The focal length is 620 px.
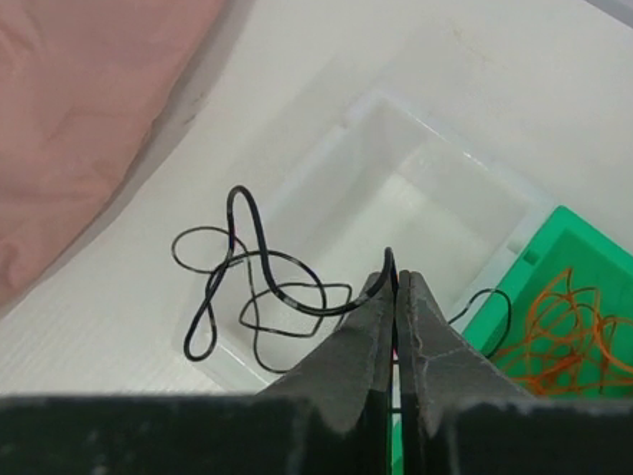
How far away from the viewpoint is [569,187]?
397 mm

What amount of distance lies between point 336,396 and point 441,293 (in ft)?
1.01

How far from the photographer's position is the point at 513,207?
328 mm

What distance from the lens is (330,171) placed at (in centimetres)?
34.9

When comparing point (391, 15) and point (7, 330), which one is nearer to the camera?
point (7, 330)

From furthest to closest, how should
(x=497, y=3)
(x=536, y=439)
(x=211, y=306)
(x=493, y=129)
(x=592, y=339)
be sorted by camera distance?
(x=497, y=3) → (x=493, y=129) → (x=211, y=306) → (x=592, y=339) → (x=536, y=439)

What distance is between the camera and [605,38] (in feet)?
1.41

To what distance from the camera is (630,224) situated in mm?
386

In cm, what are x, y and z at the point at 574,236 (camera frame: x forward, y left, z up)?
(30.5, -13.3, 0.1)

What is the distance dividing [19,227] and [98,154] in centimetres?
6.0

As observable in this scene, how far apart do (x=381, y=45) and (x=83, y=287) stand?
0.25 meters

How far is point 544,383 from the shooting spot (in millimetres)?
346

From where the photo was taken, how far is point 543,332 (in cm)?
33.7

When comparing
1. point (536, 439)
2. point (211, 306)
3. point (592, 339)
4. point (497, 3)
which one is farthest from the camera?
point (497, 3)

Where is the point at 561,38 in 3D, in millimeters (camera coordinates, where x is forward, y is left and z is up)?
(433, -181, 148)

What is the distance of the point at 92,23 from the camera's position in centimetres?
40.5

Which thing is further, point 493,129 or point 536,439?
point 493,129

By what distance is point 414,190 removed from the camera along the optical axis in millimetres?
399

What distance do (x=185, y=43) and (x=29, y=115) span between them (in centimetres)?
10.5

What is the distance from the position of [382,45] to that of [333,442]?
42.6cm

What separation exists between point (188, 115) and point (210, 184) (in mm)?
53

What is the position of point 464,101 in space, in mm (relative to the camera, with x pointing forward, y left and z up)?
(421, -104, 95)

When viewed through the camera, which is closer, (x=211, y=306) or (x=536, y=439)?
(x=536, y=439)
